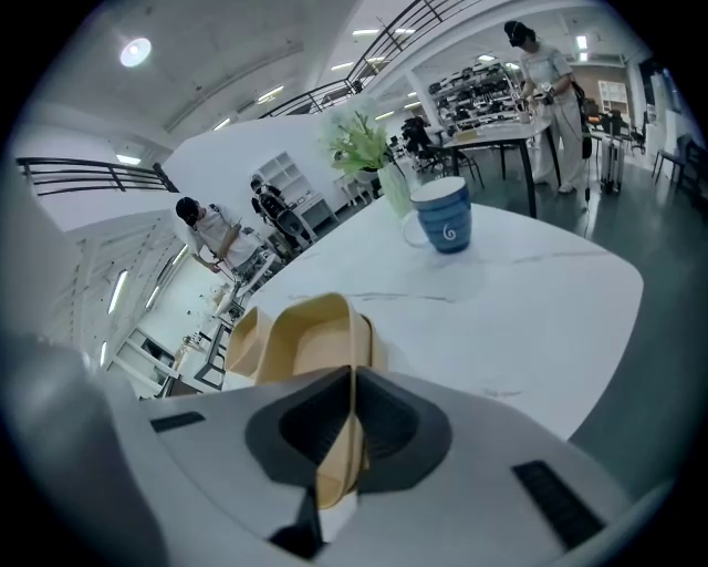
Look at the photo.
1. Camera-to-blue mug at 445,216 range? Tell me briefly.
Looks like 17.8 centimetres.
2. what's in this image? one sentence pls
A fisheye view from a gripper holding the edge of a tan container over a white marbled table, with people working in a large room behind it.
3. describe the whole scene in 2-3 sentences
A gripper with dark fingertips is at a white marble-look table, pinching the rim of a tan container, with a blue mug and a vase of greenery further back. Behind the table is a bright, high-ceilinged workspace with railings up above, shelving and other tables. A few people in dark caps are standing around the room, some of them busy with handheld gear.
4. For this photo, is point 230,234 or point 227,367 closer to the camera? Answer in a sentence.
It looks like point 227,367 is nearer.
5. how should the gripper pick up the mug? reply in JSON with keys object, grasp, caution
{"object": "mug", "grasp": "let go of what's held now, then pinch the mug's handle or rim and lift straight up", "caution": "keep it upright in case it's not empty, and don't knock the vase next to it"}
